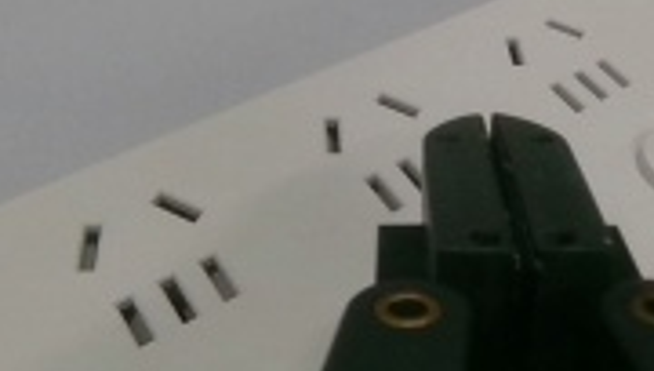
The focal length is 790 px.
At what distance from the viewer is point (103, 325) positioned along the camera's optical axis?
0.111 meters

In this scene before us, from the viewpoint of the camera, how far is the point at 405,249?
88 mm

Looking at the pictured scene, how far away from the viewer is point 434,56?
0.480 ft

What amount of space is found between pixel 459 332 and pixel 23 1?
0.161 metres

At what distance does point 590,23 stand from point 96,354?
0.360ft

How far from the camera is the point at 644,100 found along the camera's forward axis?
142mm

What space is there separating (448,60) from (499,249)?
0.075 meters

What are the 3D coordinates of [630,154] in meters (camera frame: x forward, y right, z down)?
(0.134, 0.054, -0.005)

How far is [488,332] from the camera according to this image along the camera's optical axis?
3.07 inches

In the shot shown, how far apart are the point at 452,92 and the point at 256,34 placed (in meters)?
0.068

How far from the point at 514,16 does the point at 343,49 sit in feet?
0.162

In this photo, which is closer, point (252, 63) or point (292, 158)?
point (292, 158)

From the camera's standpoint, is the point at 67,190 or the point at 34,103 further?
the point at 34,103

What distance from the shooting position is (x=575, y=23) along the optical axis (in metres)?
0.154

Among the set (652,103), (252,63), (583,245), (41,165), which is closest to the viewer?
(583,245)

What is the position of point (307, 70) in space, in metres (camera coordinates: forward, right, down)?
(0.186, -0.004, -0.027)

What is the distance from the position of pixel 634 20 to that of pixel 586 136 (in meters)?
0.037

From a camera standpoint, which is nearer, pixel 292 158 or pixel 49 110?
pixel 292 158

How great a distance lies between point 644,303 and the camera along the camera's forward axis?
0.231 ft

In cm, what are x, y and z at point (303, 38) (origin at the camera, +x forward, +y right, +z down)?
(19.2, -0.5, -3.6)

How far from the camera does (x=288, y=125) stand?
0.441 feet

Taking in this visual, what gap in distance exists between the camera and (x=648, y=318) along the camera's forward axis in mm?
69

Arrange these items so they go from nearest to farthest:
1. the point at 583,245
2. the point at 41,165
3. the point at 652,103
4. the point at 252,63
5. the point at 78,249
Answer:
the point at 583,245 → the point at 78,249 → the point at 652,103 → the point at 41,165 → the point at 252,63
